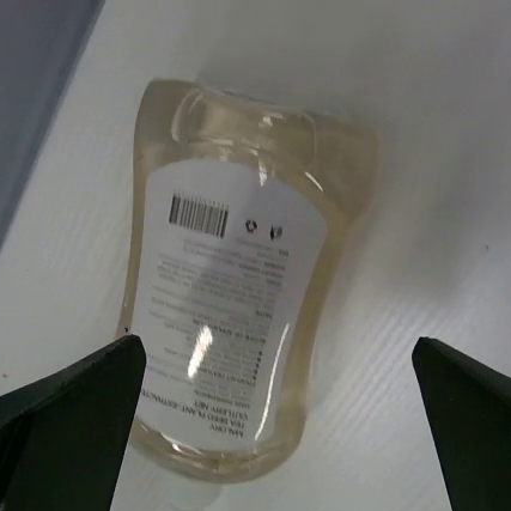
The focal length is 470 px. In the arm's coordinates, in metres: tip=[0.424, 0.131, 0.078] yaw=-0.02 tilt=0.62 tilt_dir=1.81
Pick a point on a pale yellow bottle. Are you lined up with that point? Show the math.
Pale yellow bottle: pixel (251, 192)
Going straight down, the gripper lands at: (295, 327)
Error right in the picture ~ -0.016 m
Error up in the picture ~ 0.049 m
Picture right, in the arm's axes = (cos(yaw), sin(yaw)) = (cos(-0.02), sin(-0.02)) = (1.000, -0.020)
Picture up, in the arm's axes = (-sin(yaw), cos(yaw)) = (0.020, 1.000)
Move = error right * picture right + error up * picture up = -0.016 * (1.000, -0.020) + 0.049 * (0.020, 1.000) = (-0.015, 0.049) m
Target = tip + move = (0.424, 0.131) + (-0.015, 0.049) = (0.409, 0.180) m
Distance to move = sqrt((-0.015)**2 + 0.049**2) = 0.051 m
Lined up (within 0.02 m)? 0.051 >= 0.02, so no
